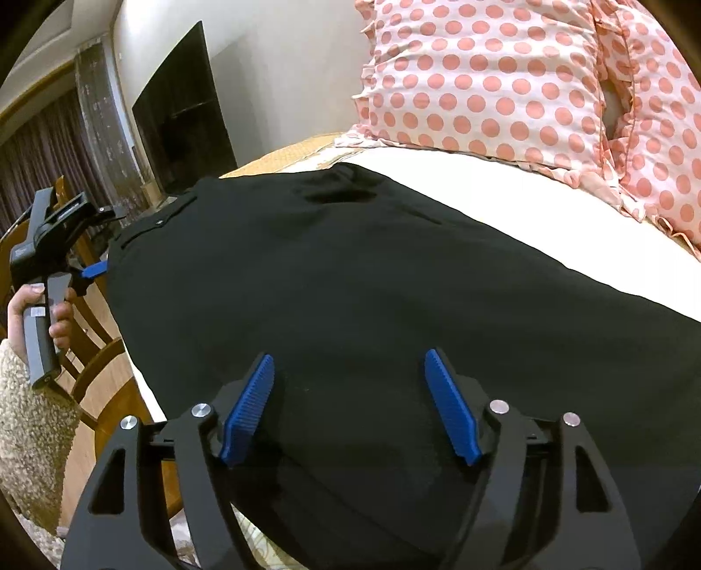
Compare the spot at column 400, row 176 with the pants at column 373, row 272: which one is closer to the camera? The closer one is the pants at column 373, row 272.
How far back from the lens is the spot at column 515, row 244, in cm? The camera is 16.6cm from the spot at column 515, row 244.
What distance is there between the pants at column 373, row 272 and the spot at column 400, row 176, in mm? They're about 196mm apart.
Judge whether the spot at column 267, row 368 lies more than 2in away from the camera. yep
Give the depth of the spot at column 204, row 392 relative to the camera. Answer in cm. Roughly 11.8cm from the viewpoint.
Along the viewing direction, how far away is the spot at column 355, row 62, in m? Approximately 0.496m.
